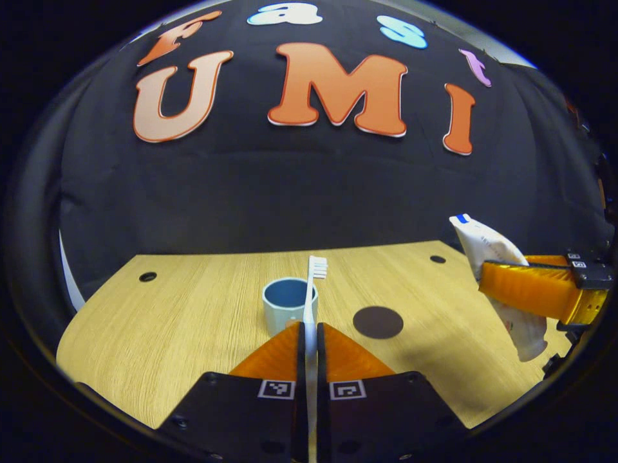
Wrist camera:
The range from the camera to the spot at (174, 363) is 244 mm.
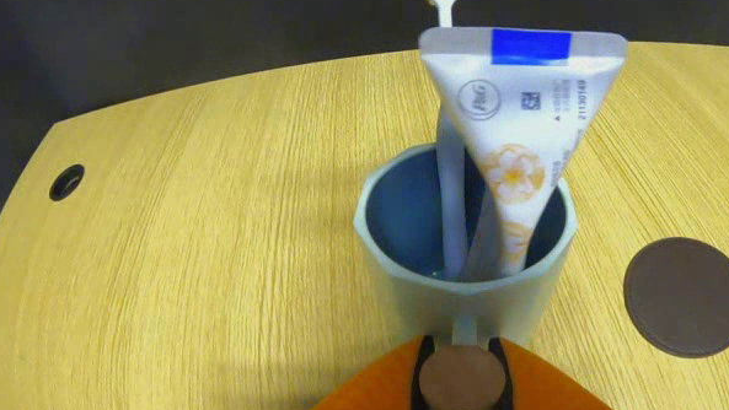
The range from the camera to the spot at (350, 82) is 415 mm.
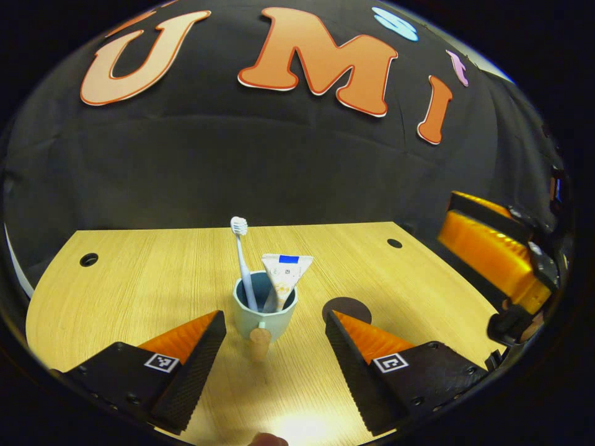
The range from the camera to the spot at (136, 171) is 339 mm.
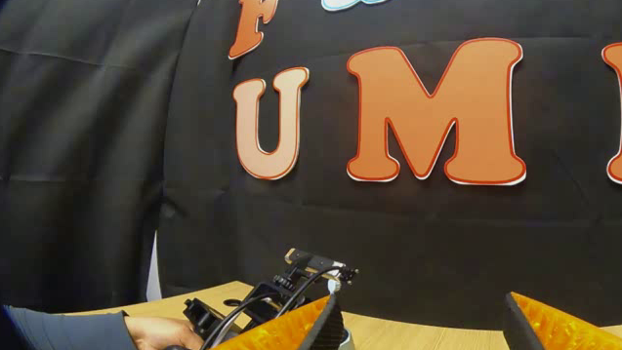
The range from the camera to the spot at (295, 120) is 733 mm.
